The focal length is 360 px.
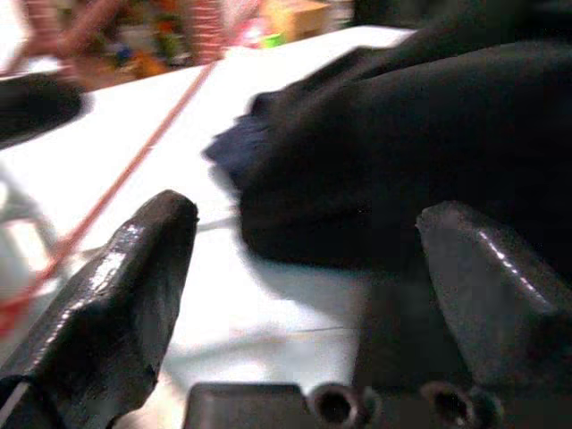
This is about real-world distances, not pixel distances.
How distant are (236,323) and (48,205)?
0.181 meters

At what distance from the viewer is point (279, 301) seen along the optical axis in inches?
7.28

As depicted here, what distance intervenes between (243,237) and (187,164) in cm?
11.7

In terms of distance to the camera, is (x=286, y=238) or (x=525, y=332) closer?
(x=525, y=332)

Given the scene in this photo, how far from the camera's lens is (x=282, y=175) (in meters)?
0.190

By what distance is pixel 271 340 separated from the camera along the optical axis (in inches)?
6.61

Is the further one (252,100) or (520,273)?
(252,100)

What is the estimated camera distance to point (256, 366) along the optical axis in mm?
157

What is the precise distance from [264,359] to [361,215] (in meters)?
0.082

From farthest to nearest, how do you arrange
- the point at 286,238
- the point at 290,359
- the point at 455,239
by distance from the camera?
the point at 286,238 > the point at 290,359 > the point at 455,239

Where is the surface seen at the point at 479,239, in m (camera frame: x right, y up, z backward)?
(0.041, -0.006, -0.077)

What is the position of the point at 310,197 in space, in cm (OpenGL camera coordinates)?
(1.3, 0.7, -18.9)

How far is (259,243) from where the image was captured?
21.1 centimetres

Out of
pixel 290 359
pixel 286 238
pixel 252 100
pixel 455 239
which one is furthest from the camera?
pixel 252 100

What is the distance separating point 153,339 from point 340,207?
12.9 cm

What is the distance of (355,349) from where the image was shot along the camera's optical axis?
16.2 centimetres

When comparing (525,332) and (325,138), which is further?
(325,138)

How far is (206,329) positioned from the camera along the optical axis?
17.3 centimetres

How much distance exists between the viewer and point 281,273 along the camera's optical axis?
0.659 ft

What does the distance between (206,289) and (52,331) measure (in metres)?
0.139

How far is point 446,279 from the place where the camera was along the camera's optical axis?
0.090 m

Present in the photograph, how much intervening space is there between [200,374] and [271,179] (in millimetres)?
99

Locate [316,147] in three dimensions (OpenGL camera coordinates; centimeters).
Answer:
(1.5, 3.0, -17.7)
